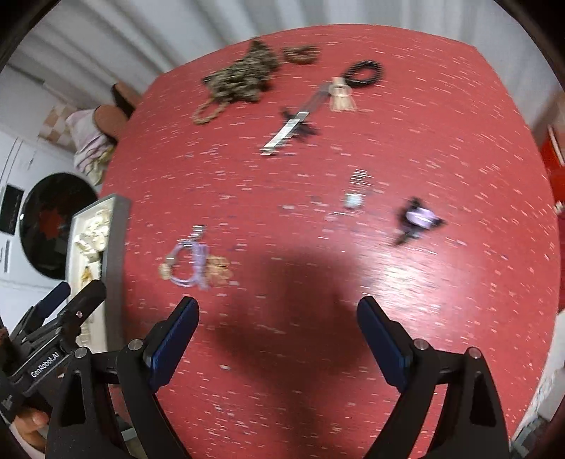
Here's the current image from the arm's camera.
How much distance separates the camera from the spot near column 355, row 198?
About 168 millimeters

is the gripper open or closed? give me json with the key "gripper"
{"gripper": "open"}

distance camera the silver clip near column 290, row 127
About 201 millimeters

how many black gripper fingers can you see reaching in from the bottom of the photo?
two

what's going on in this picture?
a black gripper is held over a shiny red patterned table with small accessories scattered on it, and there's a grey-edged tray of pale items on the left.

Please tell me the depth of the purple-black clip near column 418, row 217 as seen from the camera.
About 130 millimeters

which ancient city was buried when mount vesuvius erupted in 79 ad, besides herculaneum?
pompeii was buried in that eruption.

